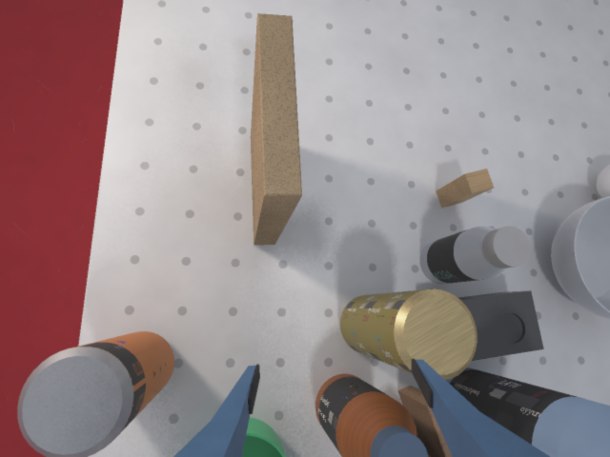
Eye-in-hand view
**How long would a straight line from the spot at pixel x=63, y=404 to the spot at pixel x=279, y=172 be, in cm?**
15.5

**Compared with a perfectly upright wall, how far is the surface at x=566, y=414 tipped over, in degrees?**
0

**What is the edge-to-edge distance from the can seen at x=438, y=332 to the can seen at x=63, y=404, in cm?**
14.4

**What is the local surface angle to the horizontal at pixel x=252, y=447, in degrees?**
0

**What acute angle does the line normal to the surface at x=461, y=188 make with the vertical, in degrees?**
90

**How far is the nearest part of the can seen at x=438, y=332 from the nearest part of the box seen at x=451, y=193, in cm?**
11.5

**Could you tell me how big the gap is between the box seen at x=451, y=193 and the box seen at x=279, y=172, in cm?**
16.7

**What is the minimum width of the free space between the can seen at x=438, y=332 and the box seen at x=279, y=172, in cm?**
8.6

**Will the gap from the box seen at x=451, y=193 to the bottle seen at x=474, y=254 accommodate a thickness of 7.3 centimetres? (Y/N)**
N

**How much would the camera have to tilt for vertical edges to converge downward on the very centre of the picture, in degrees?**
15

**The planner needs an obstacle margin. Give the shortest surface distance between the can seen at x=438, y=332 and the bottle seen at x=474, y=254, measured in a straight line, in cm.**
4.9

